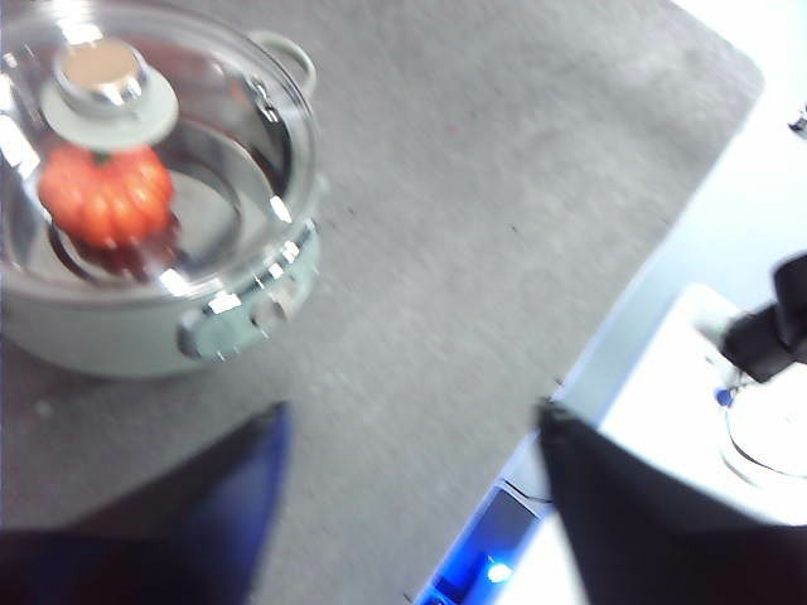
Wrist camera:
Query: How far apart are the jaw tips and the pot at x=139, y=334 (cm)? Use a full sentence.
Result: Measured from the fingertips, the pot at x=139, y=334 is 26.9 centimeters away.
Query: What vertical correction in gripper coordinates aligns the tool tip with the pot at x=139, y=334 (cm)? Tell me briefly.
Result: It's 6.7 centimeters down in the gripper's frame.
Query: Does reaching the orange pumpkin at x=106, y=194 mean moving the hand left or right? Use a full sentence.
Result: In the photo, the orange pumpkin at x=106, y=194 is found to the left of the gripper.
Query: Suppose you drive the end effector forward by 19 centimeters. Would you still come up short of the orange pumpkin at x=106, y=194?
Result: yes
